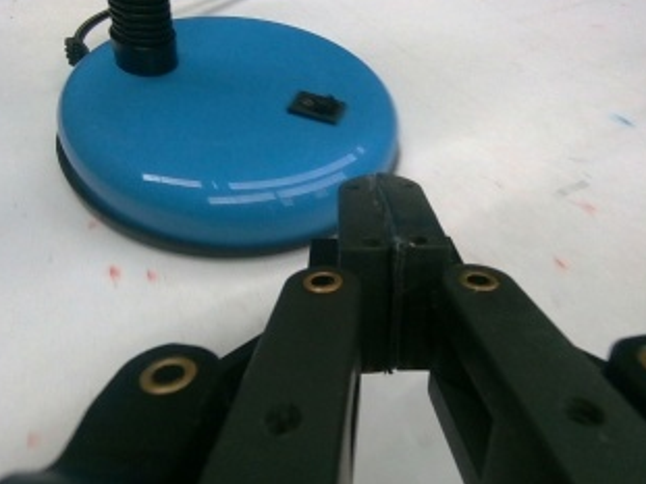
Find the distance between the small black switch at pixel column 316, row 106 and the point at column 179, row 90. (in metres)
That's roughly 0.067 metres.
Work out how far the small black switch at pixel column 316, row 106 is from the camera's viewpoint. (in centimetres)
22.4 centimetres or so.
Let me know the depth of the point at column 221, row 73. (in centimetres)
I'd say 23.5 centimetres.
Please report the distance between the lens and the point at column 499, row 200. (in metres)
0.234 metres, roughly.
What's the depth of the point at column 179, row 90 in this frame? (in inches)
Roughly 8.8 inches.
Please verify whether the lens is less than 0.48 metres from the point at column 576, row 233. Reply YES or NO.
YES
